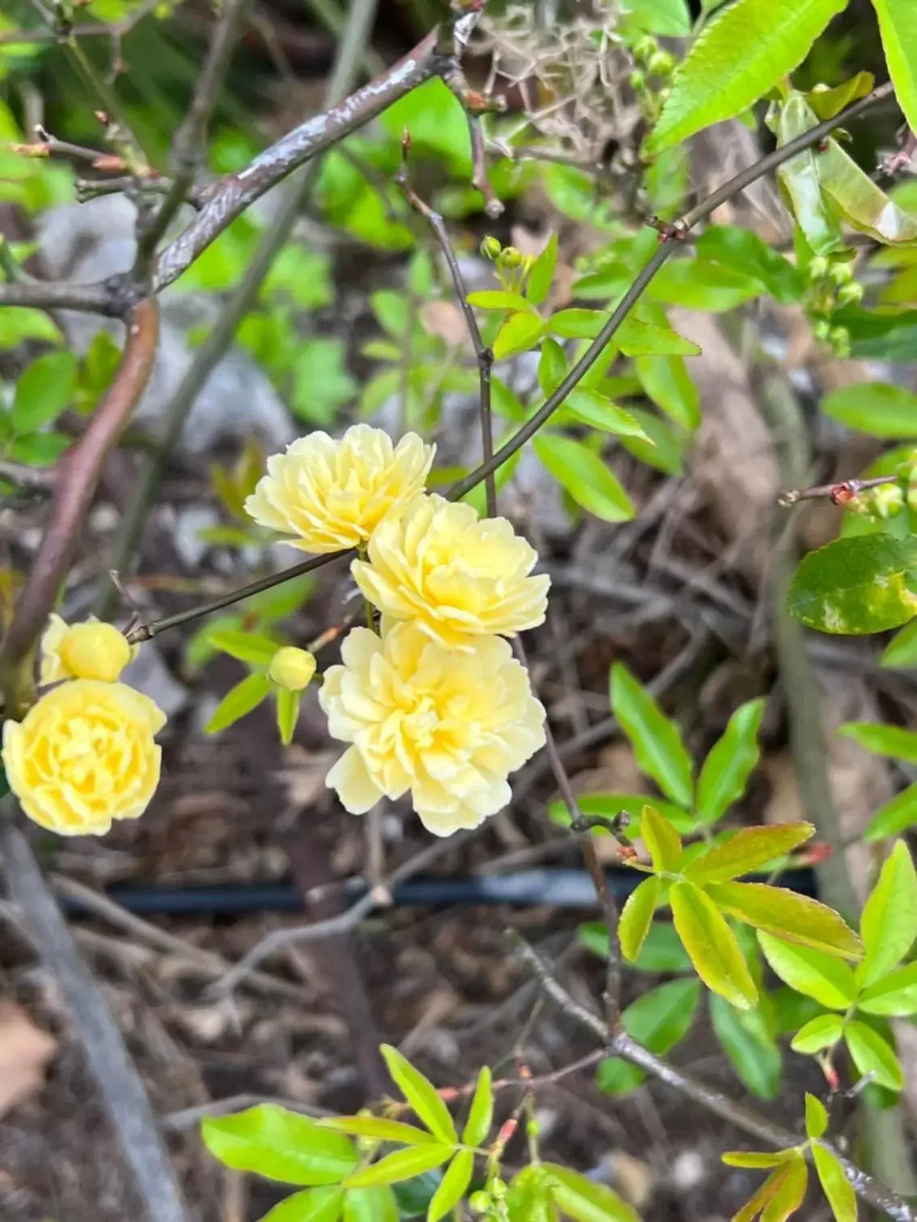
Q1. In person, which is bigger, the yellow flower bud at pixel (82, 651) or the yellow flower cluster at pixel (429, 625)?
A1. The yellow flower cluster.

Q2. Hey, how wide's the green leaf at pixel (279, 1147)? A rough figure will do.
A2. 0.01 m.

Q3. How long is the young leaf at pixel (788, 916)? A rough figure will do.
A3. 0.02 m.

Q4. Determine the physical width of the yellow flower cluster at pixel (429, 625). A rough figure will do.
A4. 0.03 m.

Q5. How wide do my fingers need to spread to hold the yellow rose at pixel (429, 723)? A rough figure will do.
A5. 0.03 m.

